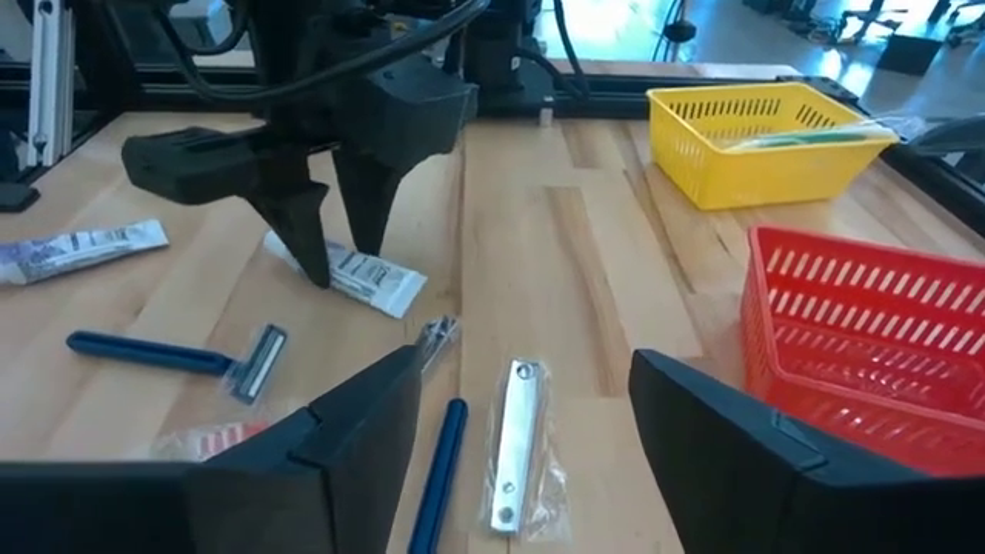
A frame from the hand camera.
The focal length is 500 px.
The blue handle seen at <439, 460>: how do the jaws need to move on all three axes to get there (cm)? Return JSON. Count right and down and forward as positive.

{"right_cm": -3.2, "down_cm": 9.2, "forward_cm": 7.6}

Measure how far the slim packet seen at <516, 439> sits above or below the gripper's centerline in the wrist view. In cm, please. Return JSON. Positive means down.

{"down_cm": 8.9}

